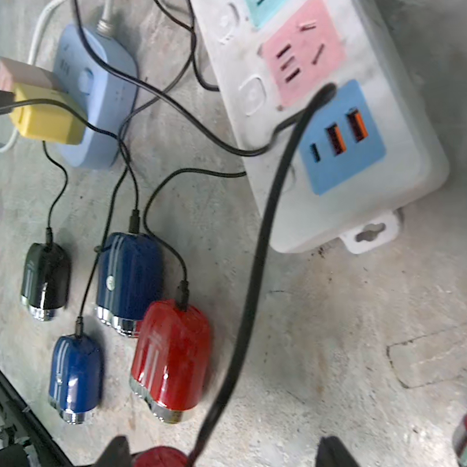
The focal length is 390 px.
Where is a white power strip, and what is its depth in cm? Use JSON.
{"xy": [291, 21], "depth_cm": 17.5}
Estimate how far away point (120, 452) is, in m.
0.088
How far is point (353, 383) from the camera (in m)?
0.188
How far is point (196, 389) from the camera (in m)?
0.246
